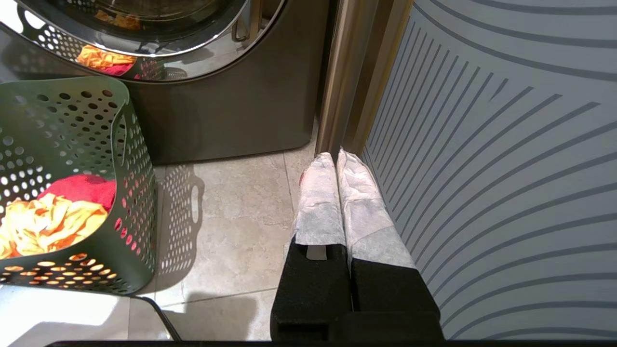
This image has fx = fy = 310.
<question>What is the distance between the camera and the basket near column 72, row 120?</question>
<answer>That's 27.0 inches.</answer>
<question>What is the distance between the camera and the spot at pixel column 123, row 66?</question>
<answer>That's 24.1 inches.</answer>
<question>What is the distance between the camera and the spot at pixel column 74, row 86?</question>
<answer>That's 24.7 inches.</answer>
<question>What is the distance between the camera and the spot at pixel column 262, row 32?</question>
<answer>That's 24.2 inches.</answer>
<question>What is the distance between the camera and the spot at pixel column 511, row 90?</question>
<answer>That's 6.8 inches.</answer>
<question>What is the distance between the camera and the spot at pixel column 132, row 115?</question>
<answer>That's 23.8 inches.</answer>
